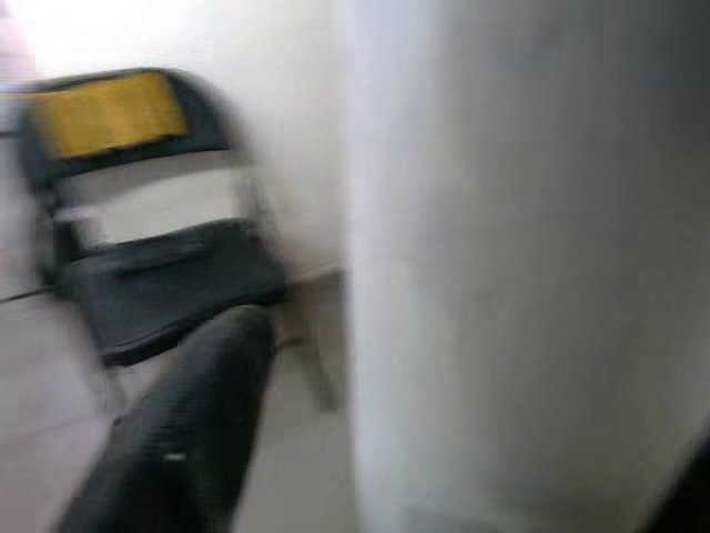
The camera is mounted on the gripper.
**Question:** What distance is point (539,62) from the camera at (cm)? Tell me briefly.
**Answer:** That's 7.7 centimetres.

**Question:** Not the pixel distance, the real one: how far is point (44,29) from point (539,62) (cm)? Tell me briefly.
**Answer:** roughly 100.0 centimetres

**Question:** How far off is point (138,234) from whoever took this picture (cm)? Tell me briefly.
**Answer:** Point (138,234) sits about 95.0 centimetres away.

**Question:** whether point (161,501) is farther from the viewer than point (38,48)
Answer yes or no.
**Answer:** No

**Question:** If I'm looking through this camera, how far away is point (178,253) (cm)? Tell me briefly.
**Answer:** It's 87.6 centimetres away.

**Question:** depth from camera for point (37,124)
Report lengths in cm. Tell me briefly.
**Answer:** Roughly 76.9 centimetres.

